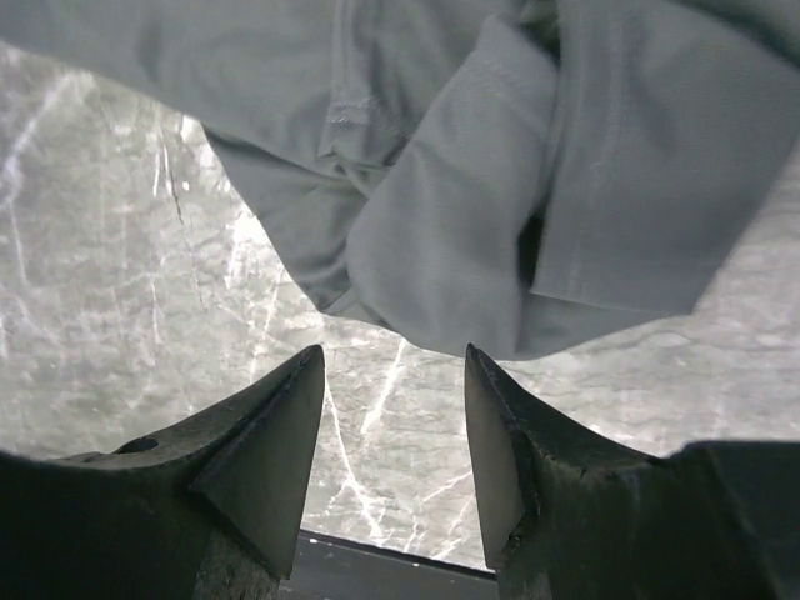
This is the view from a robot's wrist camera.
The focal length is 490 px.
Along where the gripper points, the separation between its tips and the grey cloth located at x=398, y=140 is 3.8 inches.
